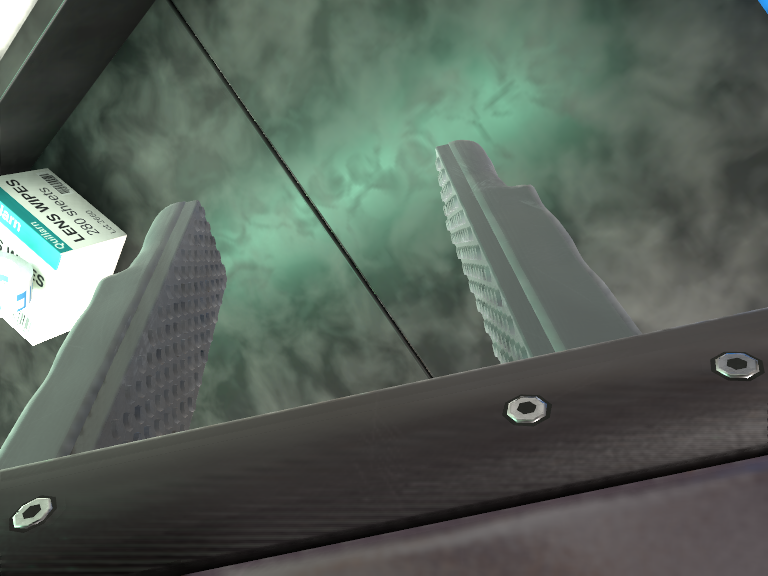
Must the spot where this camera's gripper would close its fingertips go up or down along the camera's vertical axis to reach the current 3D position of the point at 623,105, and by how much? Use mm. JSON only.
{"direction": "up", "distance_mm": 94}

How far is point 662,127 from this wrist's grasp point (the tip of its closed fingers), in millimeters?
319

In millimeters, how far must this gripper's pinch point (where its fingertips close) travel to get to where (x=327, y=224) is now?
377

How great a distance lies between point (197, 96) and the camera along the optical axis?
57.8cm

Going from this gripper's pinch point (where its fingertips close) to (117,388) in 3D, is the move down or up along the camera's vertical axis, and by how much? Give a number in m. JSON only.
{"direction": "down", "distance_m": 0.035}

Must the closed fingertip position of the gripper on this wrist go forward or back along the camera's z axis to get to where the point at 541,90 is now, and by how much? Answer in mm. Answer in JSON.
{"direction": "forward", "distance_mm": 273}

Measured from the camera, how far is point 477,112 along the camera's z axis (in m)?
0.48

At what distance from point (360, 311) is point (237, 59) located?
220mm

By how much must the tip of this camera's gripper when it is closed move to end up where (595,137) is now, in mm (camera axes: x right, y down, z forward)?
(150, -77, 267)

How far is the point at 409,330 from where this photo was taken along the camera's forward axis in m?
0.55

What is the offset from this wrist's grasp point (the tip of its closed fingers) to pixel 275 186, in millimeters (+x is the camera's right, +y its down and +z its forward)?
(-73, -63, 386)

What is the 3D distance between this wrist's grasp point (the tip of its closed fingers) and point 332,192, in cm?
36.9

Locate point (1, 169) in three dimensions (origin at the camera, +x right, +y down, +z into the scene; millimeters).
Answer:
(-355, -110, 656)

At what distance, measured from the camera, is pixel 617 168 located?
0.45m

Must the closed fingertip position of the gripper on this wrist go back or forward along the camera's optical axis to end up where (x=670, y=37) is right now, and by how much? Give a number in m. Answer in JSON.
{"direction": "forward", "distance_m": 0.232}

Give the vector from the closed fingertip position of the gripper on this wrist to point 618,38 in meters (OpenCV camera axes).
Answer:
(0.157, -0.132, 0.245)

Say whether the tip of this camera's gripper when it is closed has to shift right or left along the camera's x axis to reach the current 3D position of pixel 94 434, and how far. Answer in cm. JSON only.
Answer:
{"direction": "left", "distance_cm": 2.6}

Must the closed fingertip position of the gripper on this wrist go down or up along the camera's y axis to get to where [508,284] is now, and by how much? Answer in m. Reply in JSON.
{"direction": "down", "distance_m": 0.019}

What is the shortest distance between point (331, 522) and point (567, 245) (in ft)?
0.24

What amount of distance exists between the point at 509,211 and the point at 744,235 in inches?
13.94
